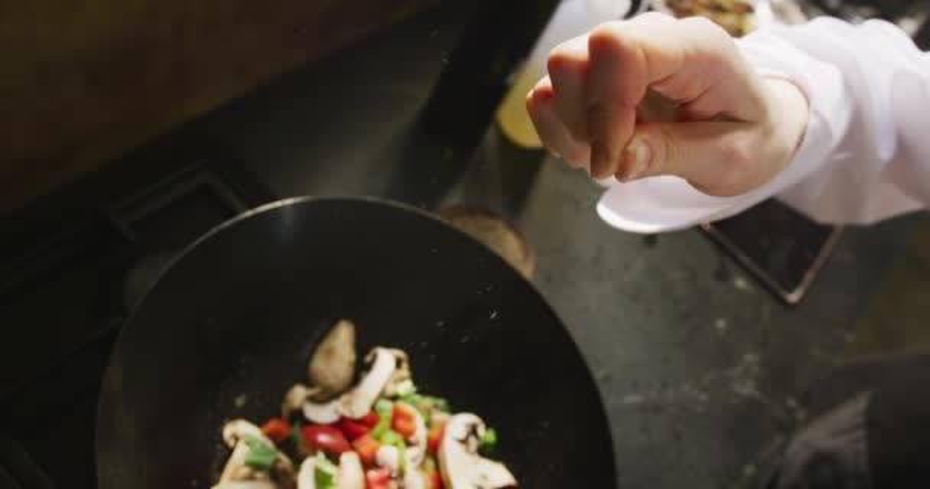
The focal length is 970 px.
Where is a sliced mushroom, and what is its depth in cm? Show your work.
Location: (334, 361)
Opposite edges: (321, 399), (346, 320)
Apparent span = sqrt((346 - 321)^2 + (399 - 320)^2) = 83 px
Real span ≈ 4.6 cm
Depth = focal length * real span / apparent span = 970 * 4.6 / 83 = 53.8 cm
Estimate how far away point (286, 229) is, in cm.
50.9
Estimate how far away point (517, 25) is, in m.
0.588
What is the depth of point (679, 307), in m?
0.680
